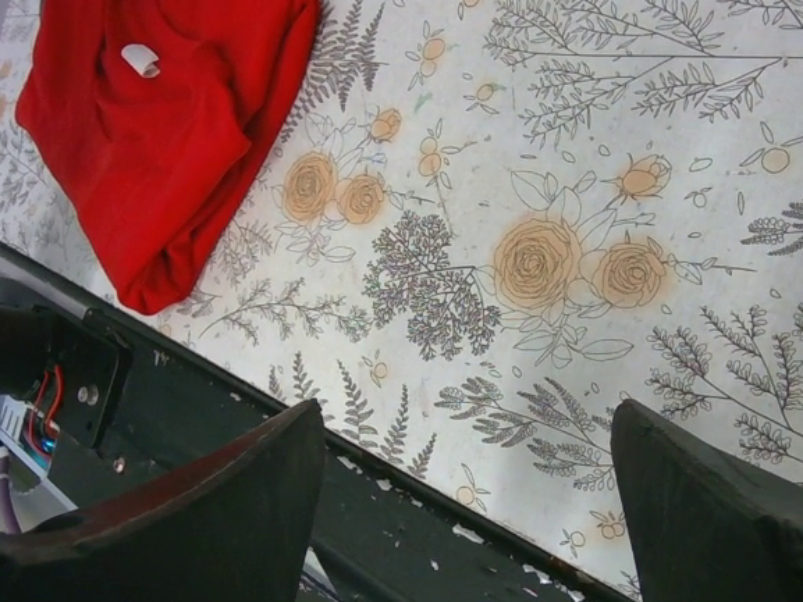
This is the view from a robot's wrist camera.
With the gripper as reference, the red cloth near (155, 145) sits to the left.
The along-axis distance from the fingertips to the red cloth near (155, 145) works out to 237 mm.
